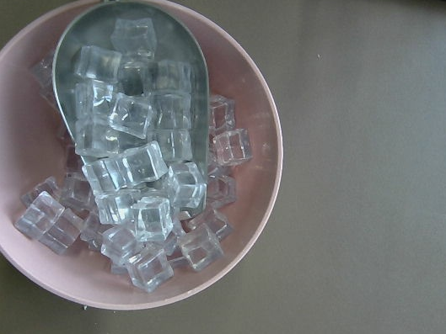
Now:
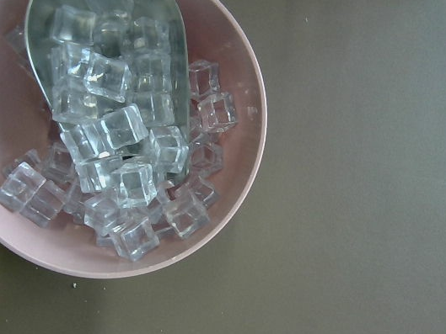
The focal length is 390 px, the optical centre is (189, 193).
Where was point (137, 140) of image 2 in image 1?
[157, 176]
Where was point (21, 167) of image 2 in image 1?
[41, 195]
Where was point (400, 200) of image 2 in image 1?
[404, 233]
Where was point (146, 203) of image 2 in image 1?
[163, 236]
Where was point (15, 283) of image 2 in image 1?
[27, 304]
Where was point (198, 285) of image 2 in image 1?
[206, 311]
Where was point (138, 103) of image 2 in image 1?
[159, 140]
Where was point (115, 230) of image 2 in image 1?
[131, 260]
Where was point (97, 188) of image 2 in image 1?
[116, 219]
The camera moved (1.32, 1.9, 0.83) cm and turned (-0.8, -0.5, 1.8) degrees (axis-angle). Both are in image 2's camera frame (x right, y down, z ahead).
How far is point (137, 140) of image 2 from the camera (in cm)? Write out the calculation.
In image 1: (157, 176)
Lens distortion: small
Without the rotation = (157, 176) rotated by (0.8, 0.5, -1.8) degrees = (160, 172)
Shift in y = 172 - 140 = 32 px
Pixels from centre = 172 - 193 = -21 px
Depth = (focal length · move down - pixels from centre · move ahead) / shift = (390 · 1.9 - (-21) · 0.83) / 32 = (741 - (-17.43)) / 32 = 758.43 / 32 = 23.7 cm
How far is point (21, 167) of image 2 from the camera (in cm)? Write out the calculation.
In image 1: (41, 195)
Lens distortion: small
Without the rotation = (41, 195) rotated by (0.8, 0.5, -1.8) degrees = (45, 194)
Shift in y = 194 - 167 = 27 px
Pixels from centre = 194 - 193 = 1 px
Depth = (focal length · move down - pixels from centre · move ahead) / shift = (390 · 1.9 - 1 · 0.83) / 27 = (741 - 0.83) / 27 = 740.17 / 27 = 27.4 cm
